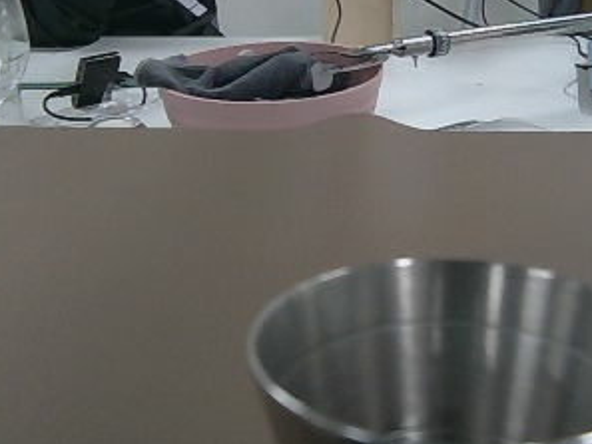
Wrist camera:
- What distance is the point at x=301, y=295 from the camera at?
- Somewhere near 24.0 cm.
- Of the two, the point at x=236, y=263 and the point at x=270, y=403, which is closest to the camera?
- The point at x=270, y=403 is closer to the camera.
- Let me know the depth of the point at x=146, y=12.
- Close to 142.2 cm.
